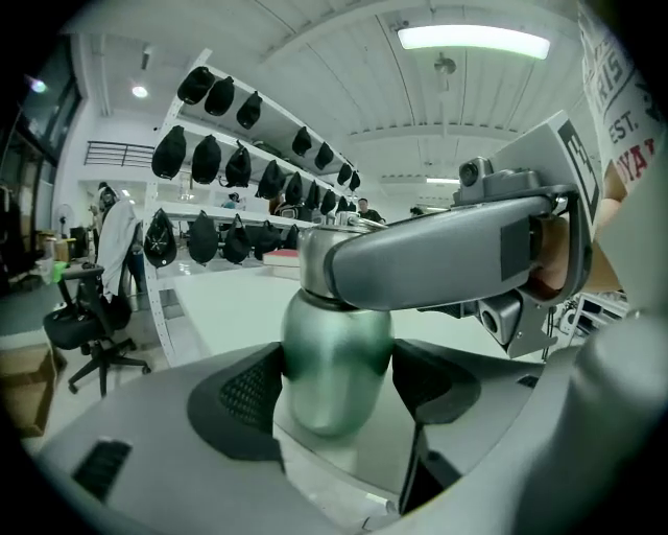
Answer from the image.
The distance between the lens and point x=269, y=166 is 0.865 m.
Seen from the camera, point x=457, y=339 lies at a depth of 0.193 m.
The direct distance between point x=455, y=160 and point x=193, y=295 works out to 4.063 m.
